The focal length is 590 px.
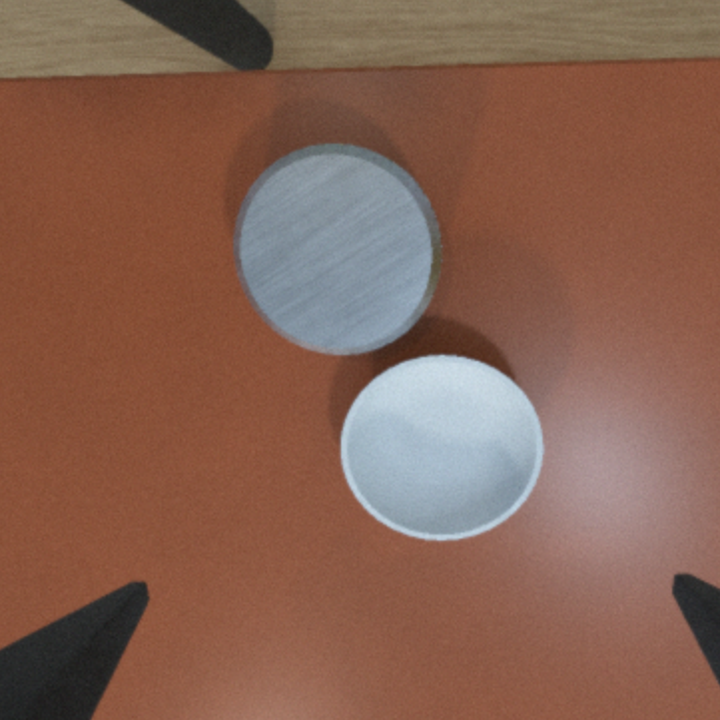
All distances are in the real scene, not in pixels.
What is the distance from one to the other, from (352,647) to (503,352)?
0.632 feet

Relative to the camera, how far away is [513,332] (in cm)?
27.5

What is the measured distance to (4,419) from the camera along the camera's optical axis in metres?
0.318

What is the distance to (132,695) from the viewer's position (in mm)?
364

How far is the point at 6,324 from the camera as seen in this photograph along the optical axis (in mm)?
303

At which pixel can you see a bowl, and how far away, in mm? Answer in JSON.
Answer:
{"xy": [441, 447], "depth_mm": 291}

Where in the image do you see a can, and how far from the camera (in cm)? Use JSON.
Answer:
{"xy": [338, 248], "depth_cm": 23.8}

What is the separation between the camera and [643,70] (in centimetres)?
23.7

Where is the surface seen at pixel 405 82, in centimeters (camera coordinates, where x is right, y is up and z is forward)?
(2.0, 11.7, 25.0)

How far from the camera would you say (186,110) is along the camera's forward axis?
26.4 cm

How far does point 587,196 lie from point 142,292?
0.687 feet

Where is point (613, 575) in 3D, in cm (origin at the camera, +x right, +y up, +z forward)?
(13.8, -11.7, 30.6)

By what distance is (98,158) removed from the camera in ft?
0.901

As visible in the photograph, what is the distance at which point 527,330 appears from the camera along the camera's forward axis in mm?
274
